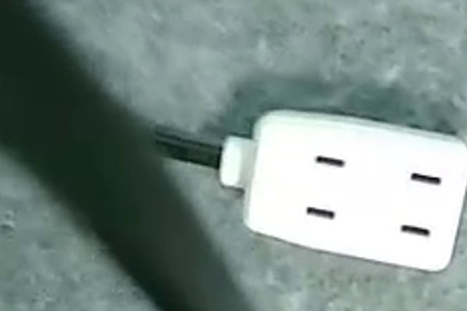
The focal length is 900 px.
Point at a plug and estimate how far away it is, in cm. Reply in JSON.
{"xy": [334, 184], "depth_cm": 20.1}
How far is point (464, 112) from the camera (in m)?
0.21
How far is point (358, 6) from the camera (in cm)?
20.5
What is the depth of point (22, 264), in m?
0.23
